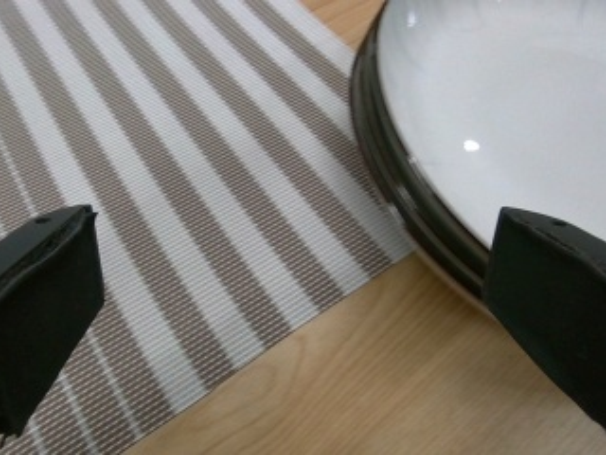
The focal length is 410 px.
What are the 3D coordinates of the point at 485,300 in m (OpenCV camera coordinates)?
(0.038, 0.015, 0.089)

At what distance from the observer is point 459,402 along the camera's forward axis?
0.13 m

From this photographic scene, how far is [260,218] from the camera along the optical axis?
156mm

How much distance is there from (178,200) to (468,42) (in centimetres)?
14.4

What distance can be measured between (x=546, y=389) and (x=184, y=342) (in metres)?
0.12

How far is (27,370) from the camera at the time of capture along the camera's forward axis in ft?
0.20

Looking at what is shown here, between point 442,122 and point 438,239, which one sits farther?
point 442,122

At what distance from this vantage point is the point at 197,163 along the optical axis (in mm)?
165

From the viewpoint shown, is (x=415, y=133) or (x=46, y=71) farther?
(x=46, y=71)

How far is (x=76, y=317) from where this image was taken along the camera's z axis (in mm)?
72

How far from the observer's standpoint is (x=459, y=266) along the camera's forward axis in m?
0.11

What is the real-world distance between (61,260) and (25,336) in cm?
1.4

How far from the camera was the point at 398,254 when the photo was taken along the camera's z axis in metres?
0.15

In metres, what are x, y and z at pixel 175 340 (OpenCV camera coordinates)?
(-0.042, 0.037, 0.132)

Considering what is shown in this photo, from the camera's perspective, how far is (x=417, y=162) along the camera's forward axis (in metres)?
0.12

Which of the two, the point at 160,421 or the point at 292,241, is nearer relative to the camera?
the point at 160,421

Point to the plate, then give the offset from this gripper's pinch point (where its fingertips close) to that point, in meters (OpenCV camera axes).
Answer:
(548, 105), offset (0.103, -0.058, 0.069)

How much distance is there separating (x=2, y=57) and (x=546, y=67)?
250mm
